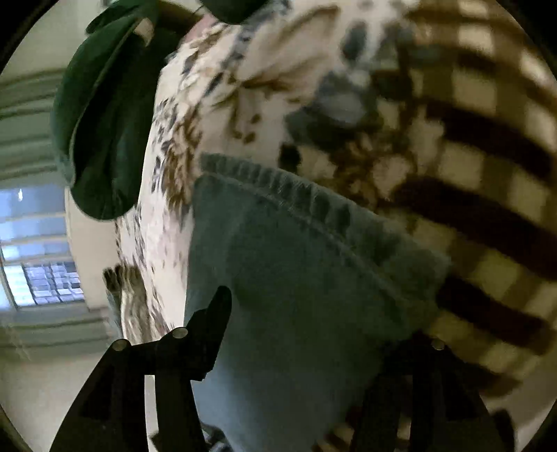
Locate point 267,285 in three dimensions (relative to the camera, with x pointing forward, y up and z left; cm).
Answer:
(10.4, -2.5, 0.6)

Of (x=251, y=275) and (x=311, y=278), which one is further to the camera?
(x=251, y=275)

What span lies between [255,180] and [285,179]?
2.1cm

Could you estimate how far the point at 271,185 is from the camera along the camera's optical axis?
9.8cm

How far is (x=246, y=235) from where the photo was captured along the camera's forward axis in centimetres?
11.1

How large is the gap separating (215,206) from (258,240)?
4.7cm

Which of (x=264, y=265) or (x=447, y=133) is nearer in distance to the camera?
(x=447, y=133)

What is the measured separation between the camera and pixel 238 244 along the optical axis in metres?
0.115

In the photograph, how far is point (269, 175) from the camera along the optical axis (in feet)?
0.325

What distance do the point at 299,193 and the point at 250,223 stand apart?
34 millimetres

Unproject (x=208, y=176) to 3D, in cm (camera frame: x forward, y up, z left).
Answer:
(14.0, 4.2, 5.1)

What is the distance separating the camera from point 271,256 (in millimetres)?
102

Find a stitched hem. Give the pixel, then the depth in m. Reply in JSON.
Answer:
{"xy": [313, 208], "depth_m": 0.085}

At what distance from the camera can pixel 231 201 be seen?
0.120 meters

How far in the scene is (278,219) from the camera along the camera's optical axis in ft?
0.320

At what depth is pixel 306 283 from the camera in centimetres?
9.0

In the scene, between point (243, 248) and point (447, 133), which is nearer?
point (447, 133)
